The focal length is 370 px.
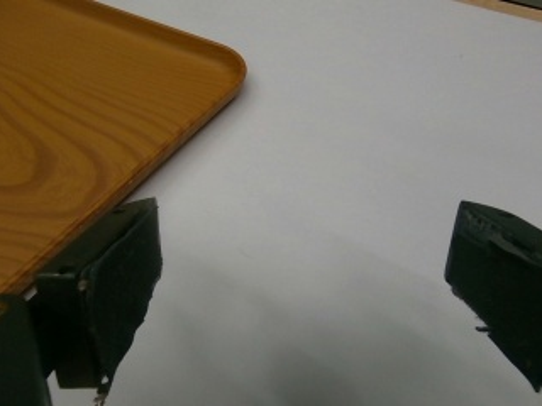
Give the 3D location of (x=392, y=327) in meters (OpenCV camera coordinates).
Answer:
(0.047, 0.048, 0.143)

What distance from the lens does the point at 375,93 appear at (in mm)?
244

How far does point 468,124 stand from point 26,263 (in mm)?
248

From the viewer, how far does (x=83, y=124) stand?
0.200 meters

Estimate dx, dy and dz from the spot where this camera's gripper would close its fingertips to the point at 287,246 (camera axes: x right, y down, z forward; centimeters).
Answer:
(-0.1, 1.3, 5.0)

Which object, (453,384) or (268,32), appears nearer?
(453,384)

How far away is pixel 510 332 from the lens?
0.075 metres

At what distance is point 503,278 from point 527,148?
18.7 centimetres

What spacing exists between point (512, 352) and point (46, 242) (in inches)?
6.43

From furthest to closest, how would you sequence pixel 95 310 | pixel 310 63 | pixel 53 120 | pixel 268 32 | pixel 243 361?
1. pixel 268 32
2. pixel 310 63
3. pixel 53 120
4. pixel 243 361
5. pixel 95 310

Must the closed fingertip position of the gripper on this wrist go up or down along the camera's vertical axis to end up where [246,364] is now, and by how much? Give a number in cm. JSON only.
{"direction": "down", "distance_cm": 5.1}

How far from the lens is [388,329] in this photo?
14.2 cm

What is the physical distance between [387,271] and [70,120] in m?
0.182

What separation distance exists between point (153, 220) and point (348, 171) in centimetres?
12.9

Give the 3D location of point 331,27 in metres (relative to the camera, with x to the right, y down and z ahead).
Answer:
(0.049, -0.143, 0.300)

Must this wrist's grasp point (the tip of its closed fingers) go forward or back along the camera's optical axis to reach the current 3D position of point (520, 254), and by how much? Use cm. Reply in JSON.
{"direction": "back", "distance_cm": 4.0}

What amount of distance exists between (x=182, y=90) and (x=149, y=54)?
0.047 metres

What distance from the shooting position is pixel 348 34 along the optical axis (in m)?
0.295

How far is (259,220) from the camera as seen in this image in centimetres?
17.0

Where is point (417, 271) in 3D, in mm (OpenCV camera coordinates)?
(63, 30, 160)

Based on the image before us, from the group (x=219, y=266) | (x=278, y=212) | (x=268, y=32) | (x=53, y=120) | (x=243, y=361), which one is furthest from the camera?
(x=268, y=32)

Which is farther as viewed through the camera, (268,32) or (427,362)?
(268,32)

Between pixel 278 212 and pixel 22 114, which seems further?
pixel 22 114

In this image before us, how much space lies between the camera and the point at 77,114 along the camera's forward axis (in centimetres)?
20.5

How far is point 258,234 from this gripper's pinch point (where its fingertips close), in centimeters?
5.5

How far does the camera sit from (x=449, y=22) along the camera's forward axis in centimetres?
32.1

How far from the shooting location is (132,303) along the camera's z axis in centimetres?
7.8
